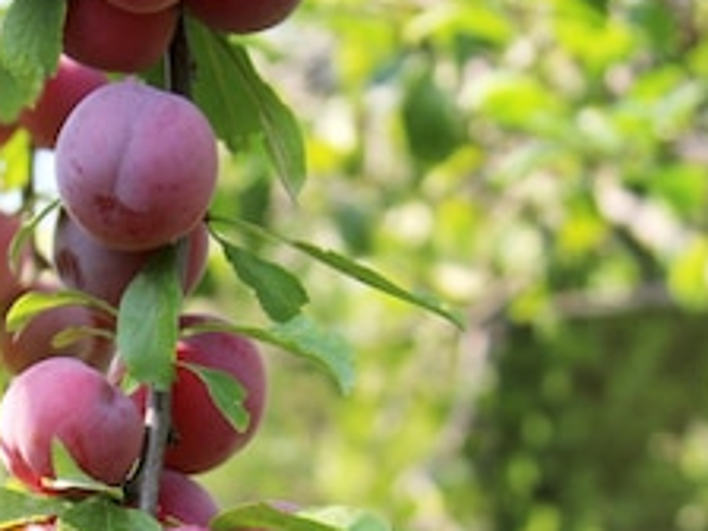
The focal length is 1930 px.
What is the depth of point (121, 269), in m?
0.510
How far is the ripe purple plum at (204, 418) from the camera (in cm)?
50.2
